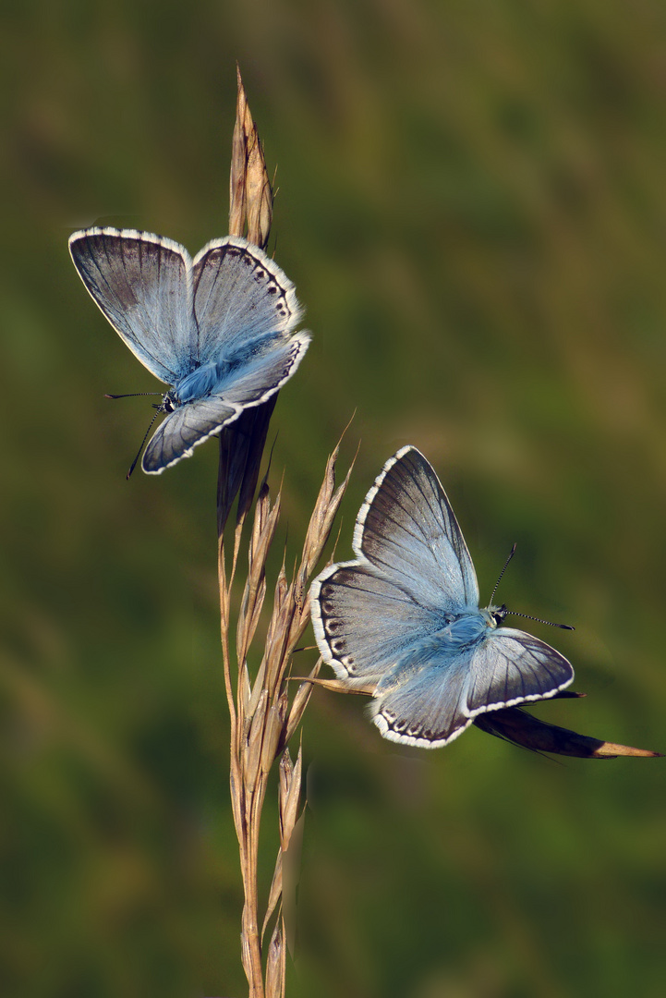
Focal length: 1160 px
A ruler laid along the dried spikelet near (258, 231) would read about 4.1 centimeters.
From where the picture was taken, the dried spikelet near (258, 231) is about 10.5 centimeters away.
